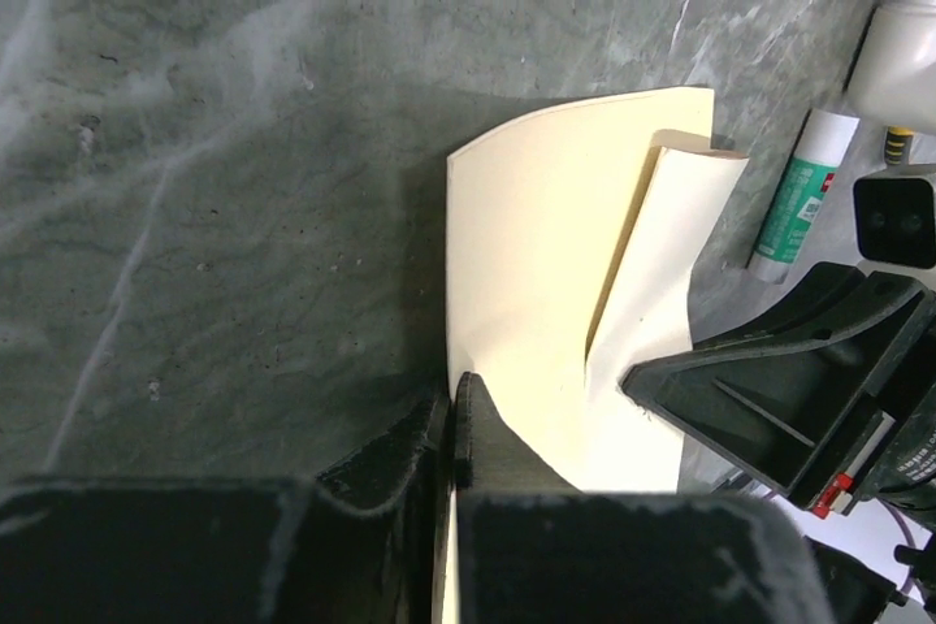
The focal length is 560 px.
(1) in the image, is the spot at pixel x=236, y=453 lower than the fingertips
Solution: yes
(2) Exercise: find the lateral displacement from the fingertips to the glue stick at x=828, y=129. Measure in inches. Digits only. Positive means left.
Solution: -6.2
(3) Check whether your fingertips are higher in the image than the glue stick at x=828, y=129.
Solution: no
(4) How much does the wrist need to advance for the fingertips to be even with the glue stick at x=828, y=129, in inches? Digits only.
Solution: 5.4
